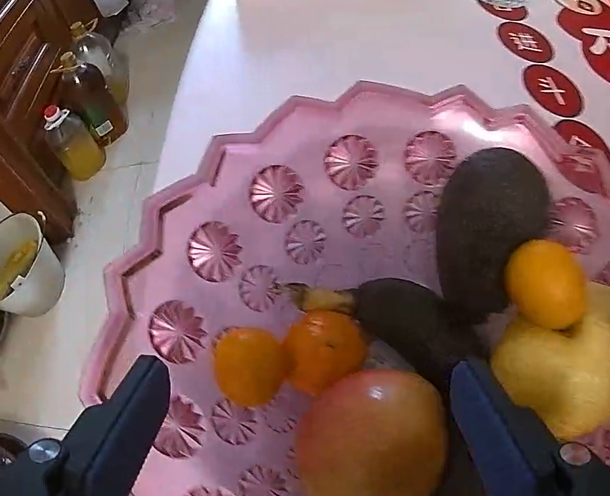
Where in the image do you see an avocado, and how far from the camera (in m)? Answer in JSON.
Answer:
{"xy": [491, 221], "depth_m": 0.171}

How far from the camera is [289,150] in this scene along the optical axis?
0.717ft

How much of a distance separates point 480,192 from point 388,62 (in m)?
0.195

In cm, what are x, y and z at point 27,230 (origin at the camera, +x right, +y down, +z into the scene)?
(-72.6, -4.6, 99.2)

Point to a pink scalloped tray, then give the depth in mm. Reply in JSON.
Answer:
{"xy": [179, 207], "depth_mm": 197}

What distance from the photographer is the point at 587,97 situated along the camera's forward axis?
300 millimetres

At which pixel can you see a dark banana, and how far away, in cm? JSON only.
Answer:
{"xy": [408, 315], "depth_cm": 19.7}

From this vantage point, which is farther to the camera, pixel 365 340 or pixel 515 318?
pixel 365 340

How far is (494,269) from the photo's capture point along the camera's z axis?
0.170m

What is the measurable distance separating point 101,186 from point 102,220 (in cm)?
12.7

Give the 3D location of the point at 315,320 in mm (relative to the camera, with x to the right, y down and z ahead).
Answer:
(4, 32, 193)

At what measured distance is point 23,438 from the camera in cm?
87.8

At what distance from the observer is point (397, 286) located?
0.205 m

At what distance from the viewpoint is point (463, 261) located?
0.178 metres

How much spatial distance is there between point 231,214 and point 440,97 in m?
0.123

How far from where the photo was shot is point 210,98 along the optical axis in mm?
321

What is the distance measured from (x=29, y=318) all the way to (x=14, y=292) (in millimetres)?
145

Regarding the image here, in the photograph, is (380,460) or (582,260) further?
(582,260)

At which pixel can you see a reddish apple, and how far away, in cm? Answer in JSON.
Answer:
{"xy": [373, 451], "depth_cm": 13.6}

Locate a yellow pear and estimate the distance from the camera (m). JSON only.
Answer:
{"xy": [566, 372], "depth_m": 0.136}

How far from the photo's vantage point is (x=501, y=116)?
0.675 feet

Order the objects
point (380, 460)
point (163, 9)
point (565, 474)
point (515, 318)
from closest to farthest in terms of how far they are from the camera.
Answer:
point (565, 474)
point (380, 460)
point (515, 318)
point (163, 9)
